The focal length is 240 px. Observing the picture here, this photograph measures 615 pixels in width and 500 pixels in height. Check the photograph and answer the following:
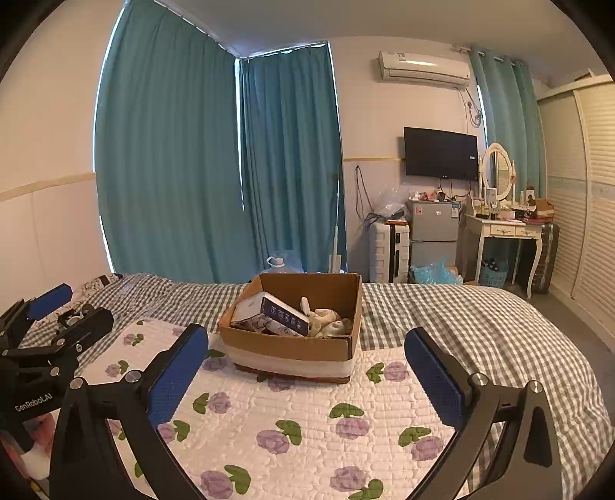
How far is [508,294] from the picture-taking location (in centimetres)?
49.3

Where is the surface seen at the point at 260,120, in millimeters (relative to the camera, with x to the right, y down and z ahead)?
(-438, -1288, 1937)

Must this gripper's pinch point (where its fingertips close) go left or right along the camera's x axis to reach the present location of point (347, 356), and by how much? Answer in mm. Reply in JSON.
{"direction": "right", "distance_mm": 55}

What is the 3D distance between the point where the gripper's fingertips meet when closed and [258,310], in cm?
23.7

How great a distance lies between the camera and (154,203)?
41.97 inches

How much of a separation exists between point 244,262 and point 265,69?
192.9cm

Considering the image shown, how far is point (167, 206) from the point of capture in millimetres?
1167

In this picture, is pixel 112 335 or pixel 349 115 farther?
pixel 349 115

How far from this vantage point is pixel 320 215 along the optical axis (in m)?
2.142

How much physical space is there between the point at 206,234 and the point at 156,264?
519mm

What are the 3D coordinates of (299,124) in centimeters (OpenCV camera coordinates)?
(-6.9, -119.3, 189.7)

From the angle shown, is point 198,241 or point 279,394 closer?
point 279,394

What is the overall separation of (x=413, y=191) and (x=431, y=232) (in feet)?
1.504

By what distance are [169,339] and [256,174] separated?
6.214 feet

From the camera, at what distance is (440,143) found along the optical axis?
1.597 metres

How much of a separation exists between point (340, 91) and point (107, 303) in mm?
2228

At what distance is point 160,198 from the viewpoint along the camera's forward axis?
3.630 feet

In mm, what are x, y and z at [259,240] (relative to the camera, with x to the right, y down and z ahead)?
(-463, -158, 2255)

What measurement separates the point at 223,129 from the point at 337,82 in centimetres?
109.5

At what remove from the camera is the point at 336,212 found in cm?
209.6

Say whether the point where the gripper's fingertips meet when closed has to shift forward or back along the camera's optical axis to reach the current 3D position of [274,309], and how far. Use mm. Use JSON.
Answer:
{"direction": "forward", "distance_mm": 237}

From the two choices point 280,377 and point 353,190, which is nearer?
point 280,377

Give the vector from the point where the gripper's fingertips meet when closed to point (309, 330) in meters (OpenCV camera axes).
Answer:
(0.004, 0.097, 0.290)

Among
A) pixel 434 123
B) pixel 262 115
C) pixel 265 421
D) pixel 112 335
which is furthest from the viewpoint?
pixel 262 115

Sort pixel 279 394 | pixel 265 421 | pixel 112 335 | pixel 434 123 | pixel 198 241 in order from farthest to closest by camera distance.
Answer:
pixel 434 123, pixel 198 241, pixel 112 335, pixel 279 394, pixel 265 421

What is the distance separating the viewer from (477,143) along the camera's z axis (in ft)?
5.059

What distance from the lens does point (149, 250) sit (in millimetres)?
1058
